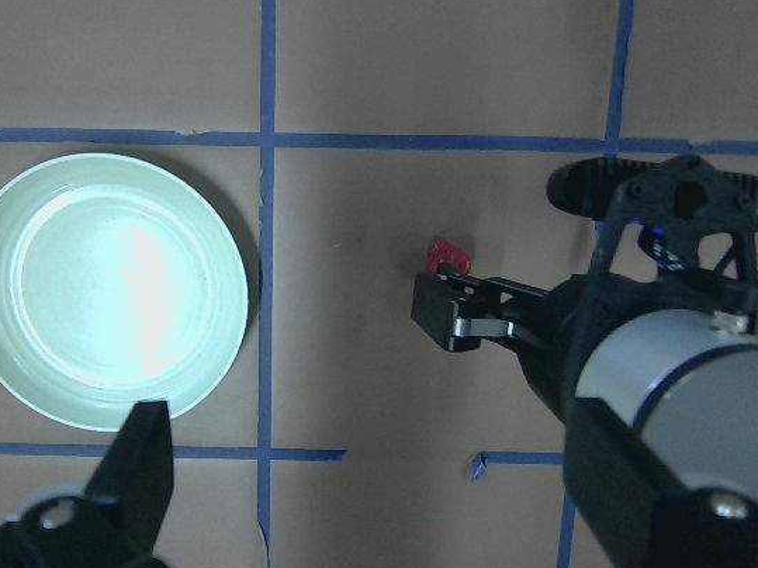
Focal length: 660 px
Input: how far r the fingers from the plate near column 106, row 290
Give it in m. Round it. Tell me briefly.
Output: About 0.35 metres.
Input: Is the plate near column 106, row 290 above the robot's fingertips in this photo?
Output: Yes.
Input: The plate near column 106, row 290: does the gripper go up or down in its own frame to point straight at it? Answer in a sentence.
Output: The gripper should go down.
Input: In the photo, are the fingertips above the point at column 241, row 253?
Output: No.
